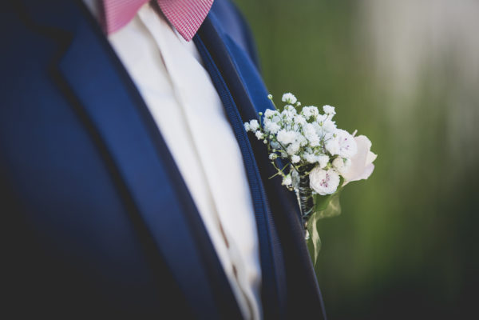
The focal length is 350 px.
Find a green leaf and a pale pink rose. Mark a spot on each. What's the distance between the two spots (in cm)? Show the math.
Green leaf: at (314, 218), depth ~ 30.4 cm
Pale pink rose: at (361, 161), depth ~ 26.8 cm
Gap across the image ~ 5.7 cm
Depth gap = 30.4 - 26.8 = 3.6 cm
Distance = sqrt(gap across the image**2 + depth gap**2) = sqrt(5.7**2 + 3.6**2) = 6.7 cm
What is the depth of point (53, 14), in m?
0.201
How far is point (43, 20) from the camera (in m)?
0.199
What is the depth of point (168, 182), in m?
0.202
